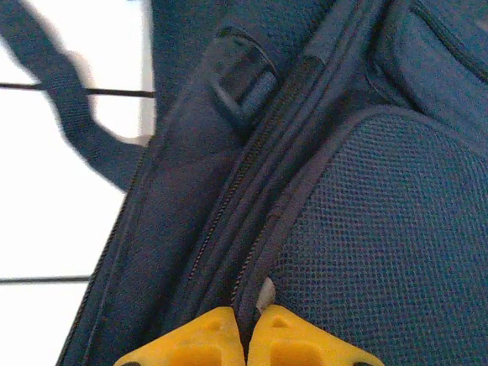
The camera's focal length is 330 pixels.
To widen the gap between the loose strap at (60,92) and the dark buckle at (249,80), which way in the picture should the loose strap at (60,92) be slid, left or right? Left
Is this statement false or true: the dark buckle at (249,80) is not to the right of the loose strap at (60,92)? False
